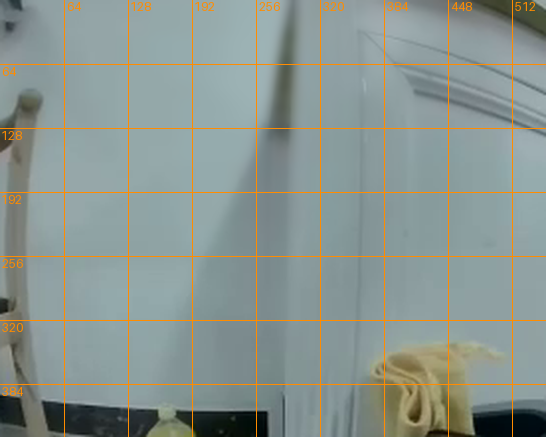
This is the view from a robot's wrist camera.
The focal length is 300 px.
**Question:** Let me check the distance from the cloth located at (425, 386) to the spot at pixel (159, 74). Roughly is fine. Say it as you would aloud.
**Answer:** eighty-nine centimetres

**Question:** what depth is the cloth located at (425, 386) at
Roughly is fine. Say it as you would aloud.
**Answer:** fifteen centimetres

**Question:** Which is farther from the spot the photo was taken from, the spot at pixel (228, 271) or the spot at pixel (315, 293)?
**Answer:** the spot at pixel (228, 271)

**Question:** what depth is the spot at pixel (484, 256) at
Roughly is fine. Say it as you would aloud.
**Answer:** twenty-three centimetres

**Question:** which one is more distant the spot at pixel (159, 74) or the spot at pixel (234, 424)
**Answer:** the spot at pixel (159, 74)

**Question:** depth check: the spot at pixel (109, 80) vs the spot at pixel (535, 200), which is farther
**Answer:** the spot at pixel (109, 80)

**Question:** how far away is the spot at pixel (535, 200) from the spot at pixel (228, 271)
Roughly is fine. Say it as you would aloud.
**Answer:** sixty centimetres

